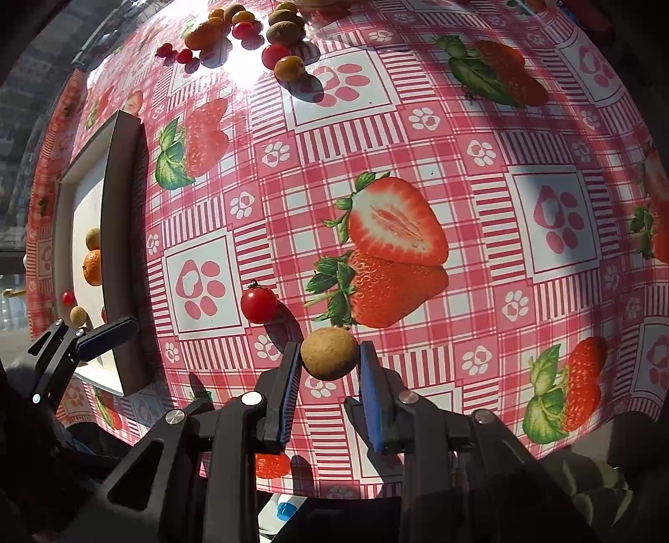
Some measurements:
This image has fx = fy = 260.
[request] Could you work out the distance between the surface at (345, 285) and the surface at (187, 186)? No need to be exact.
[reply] 6in.
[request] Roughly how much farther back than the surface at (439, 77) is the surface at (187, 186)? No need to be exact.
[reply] 2in.
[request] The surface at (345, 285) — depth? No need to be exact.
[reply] 6in.
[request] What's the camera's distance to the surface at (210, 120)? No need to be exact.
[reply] 6in.
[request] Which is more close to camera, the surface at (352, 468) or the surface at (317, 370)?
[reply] The surface at (317, 370).
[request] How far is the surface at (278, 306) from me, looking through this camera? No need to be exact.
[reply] 6in.
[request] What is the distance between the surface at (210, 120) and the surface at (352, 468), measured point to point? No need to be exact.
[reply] 11in.
